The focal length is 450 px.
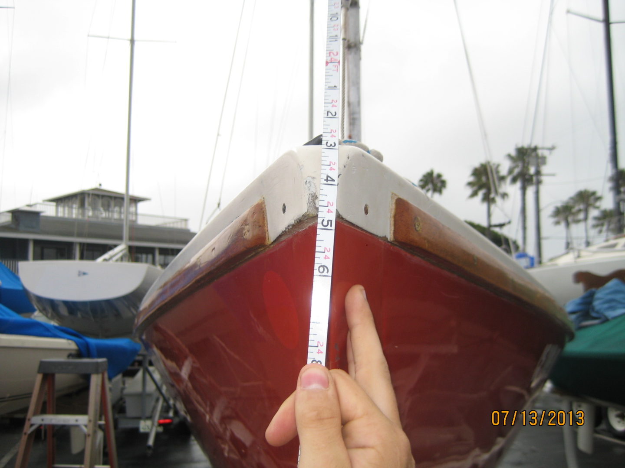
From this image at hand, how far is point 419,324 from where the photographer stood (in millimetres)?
1662

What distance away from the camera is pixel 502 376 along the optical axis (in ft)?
7.51

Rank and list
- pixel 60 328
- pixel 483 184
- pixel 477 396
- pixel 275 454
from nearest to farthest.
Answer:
1. pixel 275 454
2. pixel 477 396
3. pixel 60 328
4. pixel 483 184

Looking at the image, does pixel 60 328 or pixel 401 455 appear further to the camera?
pixel 60 328

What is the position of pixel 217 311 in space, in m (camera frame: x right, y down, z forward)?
(-0.39, 0.32, 1.87)

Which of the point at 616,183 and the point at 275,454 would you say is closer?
the point at 275,454

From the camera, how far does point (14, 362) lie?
327 cm

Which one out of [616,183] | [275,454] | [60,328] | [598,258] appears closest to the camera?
[275,454]

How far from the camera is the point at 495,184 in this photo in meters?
4.93

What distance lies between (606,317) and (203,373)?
2751 mm

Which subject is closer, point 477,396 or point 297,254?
point 297,254

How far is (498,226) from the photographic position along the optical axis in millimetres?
5000

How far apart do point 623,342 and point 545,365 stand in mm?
463

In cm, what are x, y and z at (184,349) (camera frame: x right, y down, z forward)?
(-64, 58, 227)

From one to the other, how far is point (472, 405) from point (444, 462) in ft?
0.95

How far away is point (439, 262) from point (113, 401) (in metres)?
4.46

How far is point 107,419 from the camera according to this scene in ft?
9.91

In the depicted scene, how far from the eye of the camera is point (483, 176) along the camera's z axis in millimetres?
34562

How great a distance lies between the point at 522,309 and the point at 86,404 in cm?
483

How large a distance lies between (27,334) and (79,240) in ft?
47.7

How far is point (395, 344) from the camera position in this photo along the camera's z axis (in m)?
1.59

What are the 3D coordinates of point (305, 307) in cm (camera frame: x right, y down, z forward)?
(-2, 23, 144)

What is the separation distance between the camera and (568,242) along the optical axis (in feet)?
28.0
